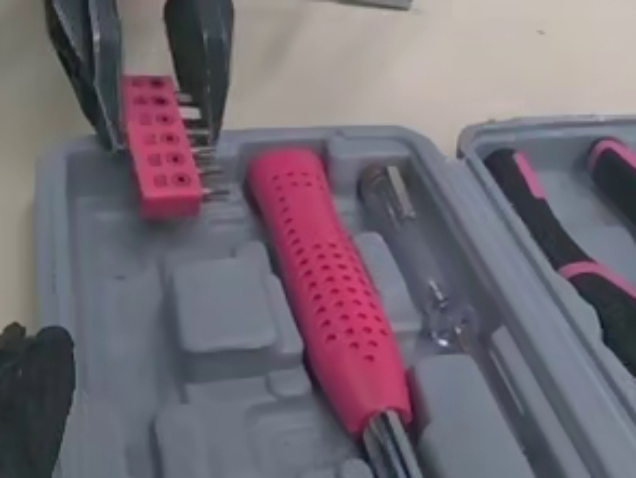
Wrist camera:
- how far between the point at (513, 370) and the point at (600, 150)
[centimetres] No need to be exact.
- It's about 11 cm.
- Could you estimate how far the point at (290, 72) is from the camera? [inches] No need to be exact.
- Somewhere near 13 in.
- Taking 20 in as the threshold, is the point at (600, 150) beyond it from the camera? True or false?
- False.
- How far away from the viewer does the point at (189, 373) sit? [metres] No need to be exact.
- Maybe 0.20 m.
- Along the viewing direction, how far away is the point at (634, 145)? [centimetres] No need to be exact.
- Its depth is about 30 cm.
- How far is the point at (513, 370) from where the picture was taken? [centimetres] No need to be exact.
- 20 cm from the camera.
